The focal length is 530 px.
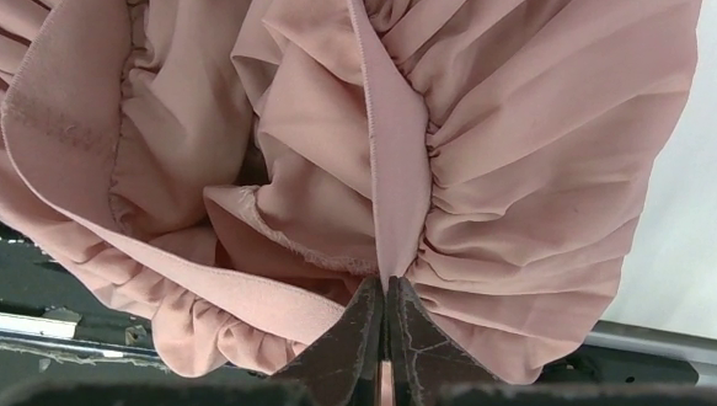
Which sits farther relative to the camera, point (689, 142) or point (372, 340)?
point (689, 142)

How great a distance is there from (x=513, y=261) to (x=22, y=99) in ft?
0.541

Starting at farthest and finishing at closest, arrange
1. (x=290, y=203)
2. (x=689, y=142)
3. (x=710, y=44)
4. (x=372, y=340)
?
(x=689, y=142) → (x=710, y=44) → (x=290, y=203) → (x=372, y=340)

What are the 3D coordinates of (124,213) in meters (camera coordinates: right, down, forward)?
(-0.087, 0.004, 0.205)

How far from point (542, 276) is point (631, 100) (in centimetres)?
6.5

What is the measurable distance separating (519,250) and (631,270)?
16.9 cm

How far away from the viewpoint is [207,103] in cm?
19.6

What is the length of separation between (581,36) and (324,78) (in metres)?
0.080

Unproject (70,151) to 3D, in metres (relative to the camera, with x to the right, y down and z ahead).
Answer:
(-0.099, -0.017, 0.190)

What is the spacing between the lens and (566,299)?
19.7cm

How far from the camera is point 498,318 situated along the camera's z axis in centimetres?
18.9

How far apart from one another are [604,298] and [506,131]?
3.38 inches

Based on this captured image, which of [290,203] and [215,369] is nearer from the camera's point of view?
[290,203]

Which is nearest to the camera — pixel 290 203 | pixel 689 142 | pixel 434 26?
pixel 434 26

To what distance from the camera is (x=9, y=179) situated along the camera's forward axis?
196 millimetres

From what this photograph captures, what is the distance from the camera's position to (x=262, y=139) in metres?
0.192

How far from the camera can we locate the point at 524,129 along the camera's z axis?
164 millimetres

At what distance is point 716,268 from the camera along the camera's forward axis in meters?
0.304

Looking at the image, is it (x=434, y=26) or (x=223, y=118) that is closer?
(x=434, y=26)

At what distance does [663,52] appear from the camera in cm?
16.7

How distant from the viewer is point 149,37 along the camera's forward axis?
0.625ft

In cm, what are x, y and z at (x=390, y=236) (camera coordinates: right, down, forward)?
(0.9, 1.0, 15.1)

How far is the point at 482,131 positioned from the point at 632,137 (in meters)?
0.053
